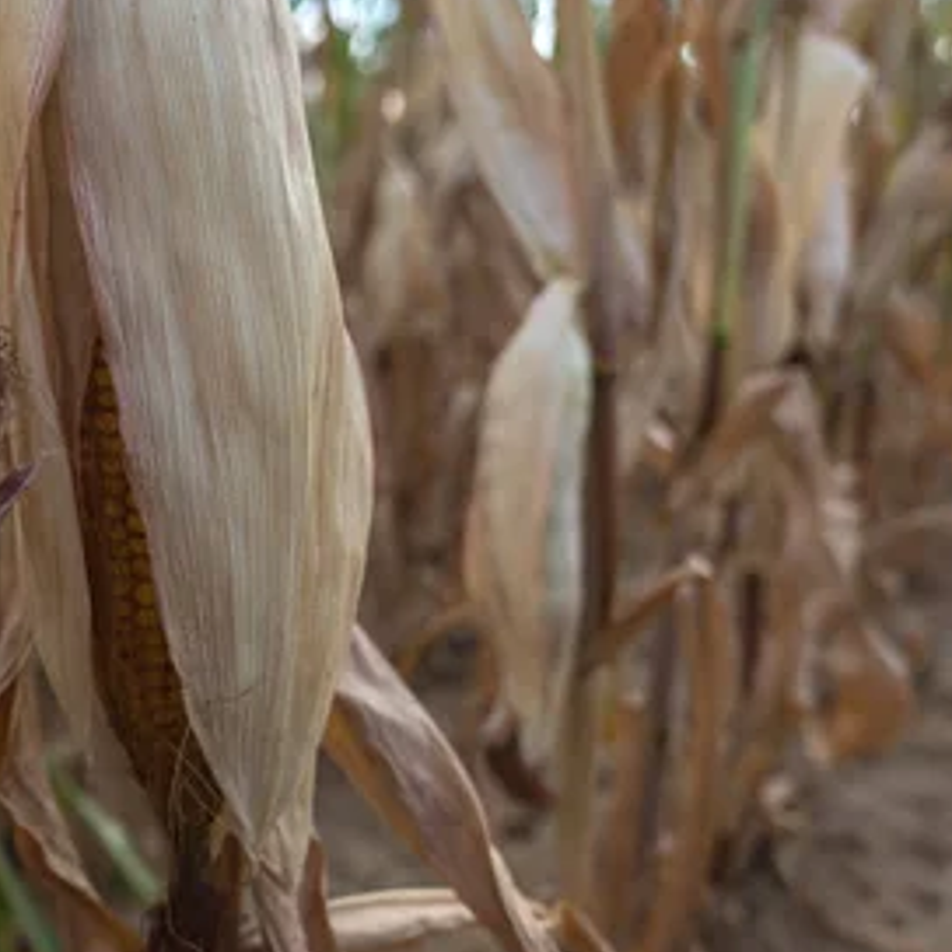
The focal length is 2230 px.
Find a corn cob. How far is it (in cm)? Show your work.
Location: (134, 628)
Endpoints: (96, 351), (183, 848)
Size in the image = sqrt((183 - 96)**2 + (848 - 351)**2) = 505 px
Physical size ~ 11.9 cm
Distance = focal length * physical size / size in the image = 2230 * 11.9 / 505 = 52.5 cm
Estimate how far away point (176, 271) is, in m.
0.468
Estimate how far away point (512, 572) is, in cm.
80.9
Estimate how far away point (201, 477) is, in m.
0.471
